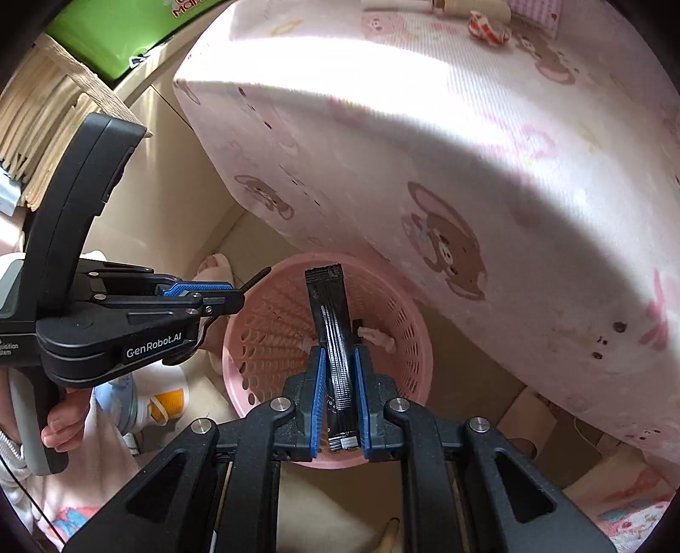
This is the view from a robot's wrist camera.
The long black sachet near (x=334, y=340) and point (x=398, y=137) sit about 9.7 cm from each other.
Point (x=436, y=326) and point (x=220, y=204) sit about 51.3 cm from each other.
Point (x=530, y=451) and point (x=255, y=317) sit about 51.1 cm from each other.
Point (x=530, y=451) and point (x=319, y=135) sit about 53.3 cm from each other.
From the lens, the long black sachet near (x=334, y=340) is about 12.9 cm away.
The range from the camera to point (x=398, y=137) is 7.7 cm.
